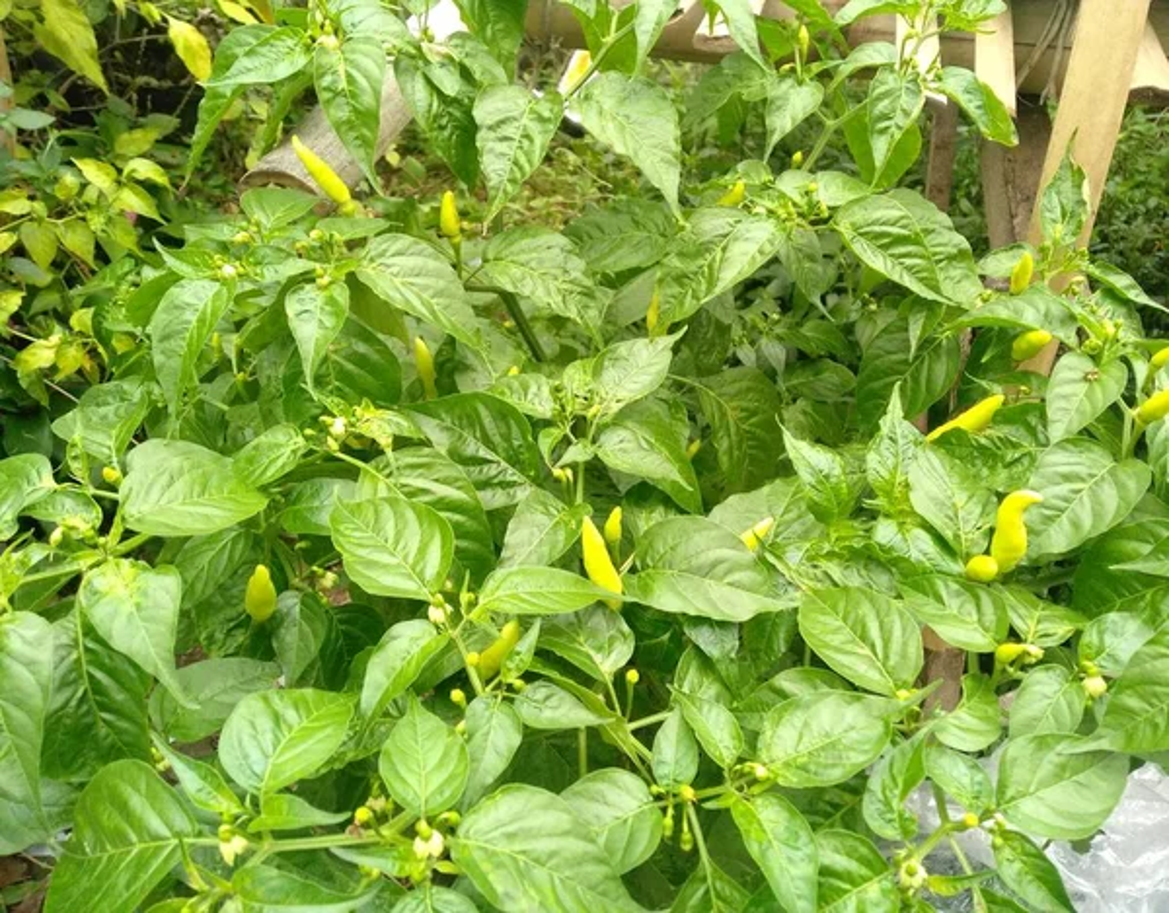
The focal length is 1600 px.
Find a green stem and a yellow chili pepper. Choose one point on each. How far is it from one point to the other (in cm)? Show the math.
Green stem: pixel (519, 320), depth: about 90.7 cm
Yellow chili pepper: pixel (601, 563), depth: about 70.0 cm
Gap across the image: about 13.2 cm
Depth gap = 90.7 - 70.0 = 20.7 cm
Total distance = sqrt(gap across the image^2 + depth gap^2) = sqrt(13.2^2 + 20.7^2) = 24.6 cm
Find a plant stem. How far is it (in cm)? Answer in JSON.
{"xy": [599, 59], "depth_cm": 81.9}
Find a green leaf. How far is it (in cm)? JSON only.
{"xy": [92, 705], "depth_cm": 66.6}
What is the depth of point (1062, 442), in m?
0.754
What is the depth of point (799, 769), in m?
0.646
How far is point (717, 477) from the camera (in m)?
0.931
